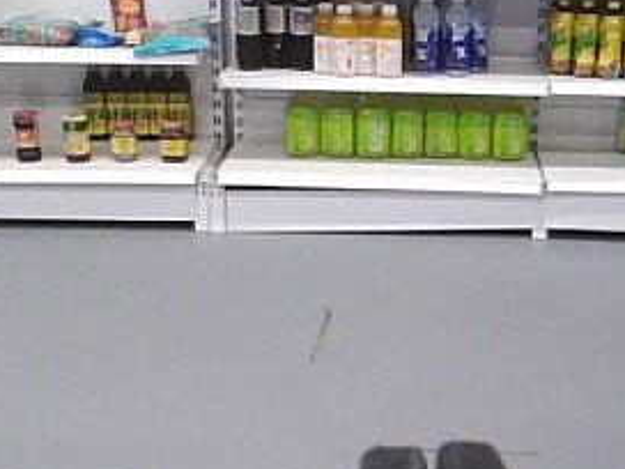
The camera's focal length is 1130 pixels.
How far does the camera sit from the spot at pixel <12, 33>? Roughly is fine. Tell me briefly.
Roughly 3.1 metres from the viewpoint.
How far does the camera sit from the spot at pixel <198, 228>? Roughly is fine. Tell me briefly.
Roughly 3.1 metres from the viewpoint.
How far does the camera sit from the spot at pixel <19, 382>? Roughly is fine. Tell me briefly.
Roughly 2.3 metres from the viewpoint.
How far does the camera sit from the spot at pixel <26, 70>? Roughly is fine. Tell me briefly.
Roughly 3.4 metres from the viewpoint.
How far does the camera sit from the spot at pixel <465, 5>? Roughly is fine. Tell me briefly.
Roughly 3.0 metres from the viewpoint.
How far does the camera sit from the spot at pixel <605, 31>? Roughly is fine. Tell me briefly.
Roughly 3.0 metres from the viewpoint.
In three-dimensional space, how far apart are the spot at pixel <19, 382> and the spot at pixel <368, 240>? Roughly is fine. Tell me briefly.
The distance is about 1.1 metres.
